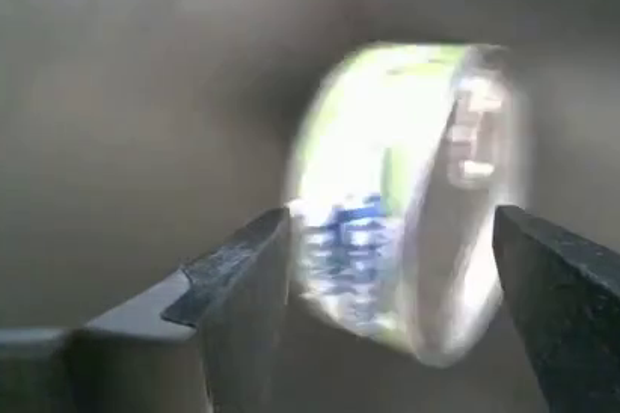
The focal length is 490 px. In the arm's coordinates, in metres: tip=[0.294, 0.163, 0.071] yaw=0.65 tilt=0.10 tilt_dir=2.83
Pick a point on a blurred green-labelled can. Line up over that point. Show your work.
Blurred green-labelled can: at (406, 210)
Spot straight below the gripper: (399, 210)
Gap right in the picture ≈ 0.001 m
Gap up in the picture ≈ 0.000 m
Picture right, in the arm's axes = (cos(yaw), sin(yaw)) = (cos(0.65), sin(0.65)) = (0.796, 0.605)
Picture up, in the arm's axes = (-sin(yaw), cos(yaw)) = (-0.605, 0.796)
Move = gap right · picture right + gap up · picture up = 0.001 · (0.796, 0.605) + 0.000 · (-0.605, 0.796) = (0.001, 0.001) m
Goal = tip + move = (0.294, 0.163) + (0.001, 0.001) = (0.295, 0.164) m
Length of the move = √(0.001² + 0.001²) = 0.001 m
Lined up before the move (within 0.02 m)? 0.001 < 0.02, so yes
